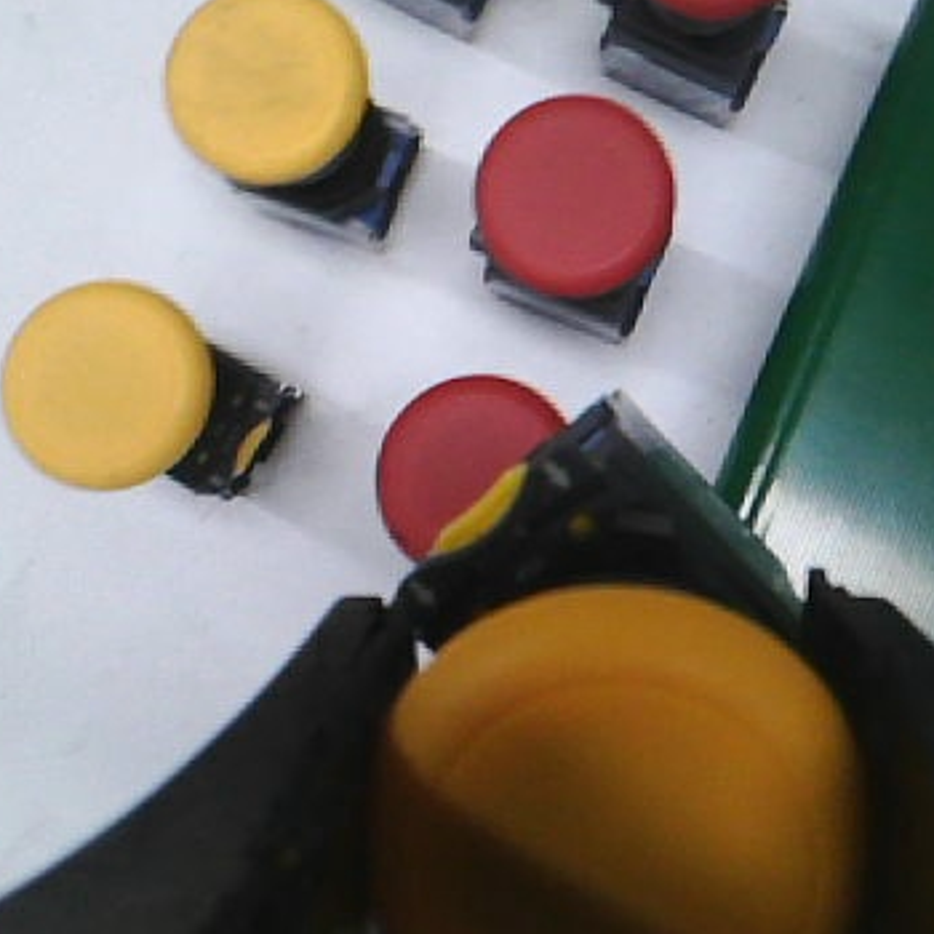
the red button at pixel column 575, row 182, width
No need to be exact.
~4 cm

